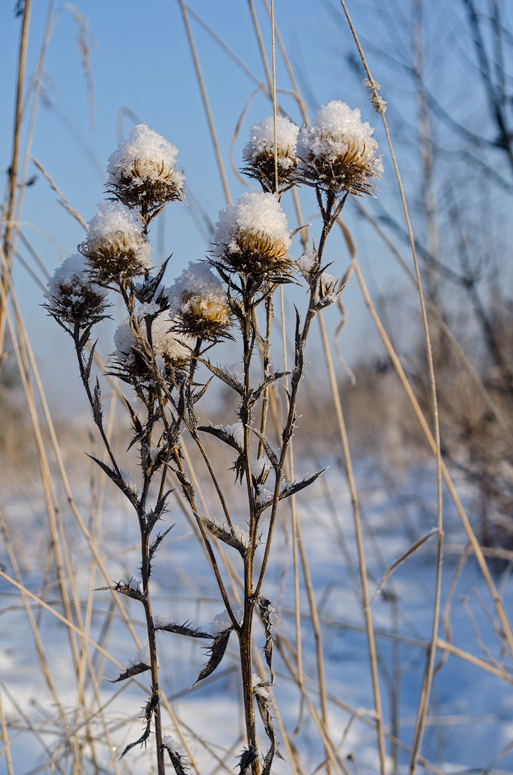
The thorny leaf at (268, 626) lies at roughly 24.4cm from the camera.
